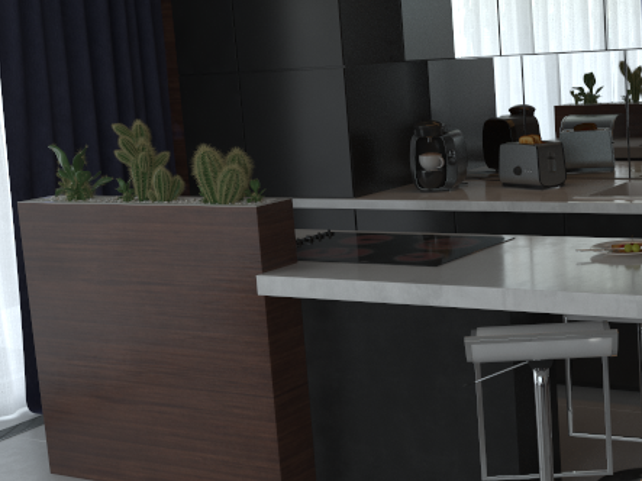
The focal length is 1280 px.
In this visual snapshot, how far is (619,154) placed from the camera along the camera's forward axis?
18.0 feet

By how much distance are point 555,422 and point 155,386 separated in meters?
1.31

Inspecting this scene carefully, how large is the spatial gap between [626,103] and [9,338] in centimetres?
277

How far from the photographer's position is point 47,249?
4427 mm

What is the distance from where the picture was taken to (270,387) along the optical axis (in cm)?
395

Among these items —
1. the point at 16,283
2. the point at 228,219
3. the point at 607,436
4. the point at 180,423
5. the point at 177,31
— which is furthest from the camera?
the point at 177,31

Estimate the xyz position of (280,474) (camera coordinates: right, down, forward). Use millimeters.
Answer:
(-123, 724, 3992)

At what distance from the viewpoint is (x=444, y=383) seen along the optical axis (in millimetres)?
3785

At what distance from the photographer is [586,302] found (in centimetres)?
323

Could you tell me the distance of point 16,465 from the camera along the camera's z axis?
4.75 metres

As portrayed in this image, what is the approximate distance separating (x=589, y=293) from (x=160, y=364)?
1.58 meters

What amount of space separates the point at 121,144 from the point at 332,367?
0.98m

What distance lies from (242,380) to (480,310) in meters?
0.81

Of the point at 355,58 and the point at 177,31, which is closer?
the point at 355,58

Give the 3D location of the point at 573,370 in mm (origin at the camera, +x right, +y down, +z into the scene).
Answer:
(1004, 518, 5031)

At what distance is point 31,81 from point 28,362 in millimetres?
1155

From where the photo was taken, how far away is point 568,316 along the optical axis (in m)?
3.74

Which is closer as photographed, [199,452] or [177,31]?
[199,452]

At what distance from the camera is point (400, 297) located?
357cm

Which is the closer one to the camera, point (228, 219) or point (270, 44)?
point (228, 219)

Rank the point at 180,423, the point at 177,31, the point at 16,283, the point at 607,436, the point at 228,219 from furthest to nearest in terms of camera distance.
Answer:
1. the point at 177,31
2. the point at 16,283
3. the point at 180,423
4. the point at 228,219
5. the point at 607,436

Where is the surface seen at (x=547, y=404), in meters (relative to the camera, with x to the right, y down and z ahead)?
(0.59, 0.43, 3.32)

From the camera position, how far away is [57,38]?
17.9ft
